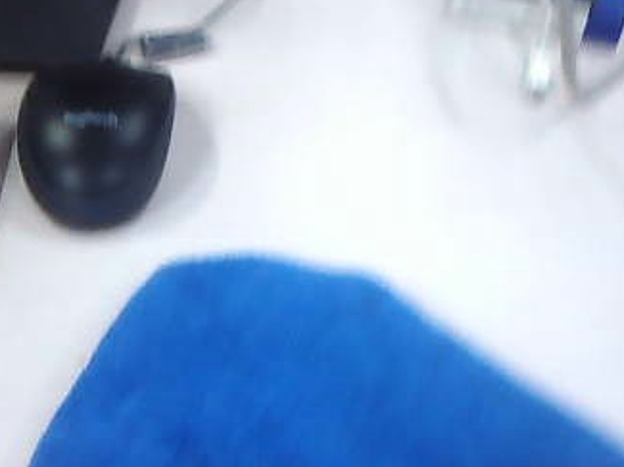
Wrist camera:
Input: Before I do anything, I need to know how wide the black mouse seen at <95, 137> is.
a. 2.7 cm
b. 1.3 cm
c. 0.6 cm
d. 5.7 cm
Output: d
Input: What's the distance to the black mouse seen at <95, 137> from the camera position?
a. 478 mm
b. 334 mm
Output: b
